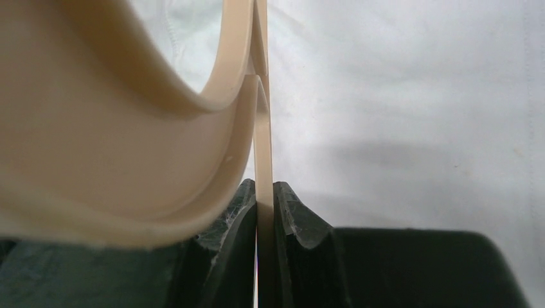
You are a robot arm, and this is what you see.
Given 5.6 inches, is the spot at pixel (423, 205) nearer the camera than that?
nope
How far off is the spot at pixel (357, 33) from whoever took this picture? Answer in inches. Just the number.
7.8
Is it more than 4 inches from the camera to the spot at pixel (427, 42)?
yep
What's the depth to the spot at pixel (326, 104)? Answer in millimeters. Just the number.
206
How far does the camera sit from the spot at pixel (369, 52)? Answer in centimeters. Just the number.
19.4
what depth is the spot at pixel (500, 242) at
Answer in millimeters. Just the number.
163
